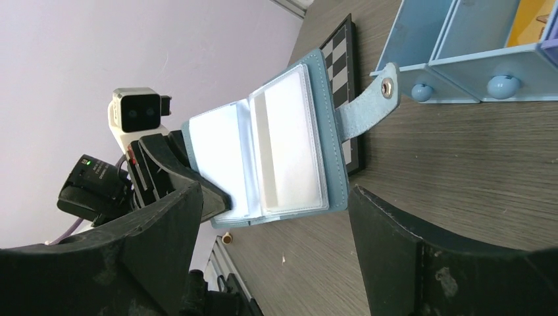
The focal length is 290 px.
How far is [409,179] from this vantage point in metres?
0.305

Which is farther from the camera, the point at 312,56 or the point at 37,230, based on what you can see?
the point at 37,230

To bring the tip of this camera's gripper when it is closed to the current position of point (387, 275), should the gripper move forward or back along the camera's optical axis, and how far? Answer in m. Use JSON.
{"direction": "back", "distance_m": 0.053}

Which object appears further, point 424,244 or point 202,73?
point 202,73

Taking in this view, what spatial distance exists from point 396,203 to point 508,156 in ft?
0.371

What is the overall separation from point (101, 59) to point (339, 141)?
2.399 ft

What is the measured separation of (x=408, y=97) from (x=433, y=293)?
290 millimetres

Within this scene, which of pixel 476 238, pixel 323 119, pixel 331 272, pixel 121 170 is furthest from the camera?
pixel 331 272

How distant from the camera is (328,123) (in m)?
0.169

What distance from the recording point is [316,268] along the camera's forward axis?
0.396 metres

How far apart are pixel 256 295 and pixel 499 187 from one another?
17.19 inches

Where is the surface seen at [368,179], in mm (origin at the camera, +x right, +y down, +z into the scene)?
(112, 26, 362)

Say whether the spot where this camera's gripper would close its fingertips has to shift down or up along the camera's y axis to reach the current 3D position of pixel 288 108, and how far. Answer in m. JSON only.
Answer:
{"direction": "up", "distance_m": 0.051}

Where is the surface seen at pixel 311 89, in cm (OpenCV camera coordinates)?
(1.9, -4.4, 17.9)

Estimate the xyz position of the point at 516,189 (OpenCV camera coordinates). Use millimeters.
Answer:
(180, 24, 215)

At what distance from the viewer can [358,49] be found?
48.1 cm

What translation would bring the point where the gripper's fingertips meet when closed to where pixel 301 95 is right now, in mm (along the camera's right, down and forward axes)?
(17, -58, 32)

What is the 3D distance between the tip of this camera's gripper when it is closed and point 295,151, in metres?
0.043

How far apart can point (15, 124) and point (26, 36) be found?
196mm

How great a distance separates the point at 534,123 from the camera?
0.717 ft

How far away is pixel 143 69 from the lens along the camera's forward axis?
0.715 metres

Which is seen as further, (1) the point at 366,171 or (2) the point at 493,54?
(1) the point at 366,171

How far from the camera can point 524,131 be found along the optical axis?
0.731ft

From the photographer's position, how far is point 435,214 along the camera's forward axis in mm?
266

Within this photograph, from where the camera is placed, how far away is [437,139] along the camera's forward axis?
0.953ft

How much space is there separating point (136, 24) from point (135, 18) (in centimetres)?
1.6

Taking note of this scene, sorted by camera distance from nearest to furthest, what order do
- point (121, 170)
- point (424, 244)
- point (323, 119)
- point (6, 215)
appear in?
point (424, 244), point (323, 119), point (121, 170), point (6, 215)
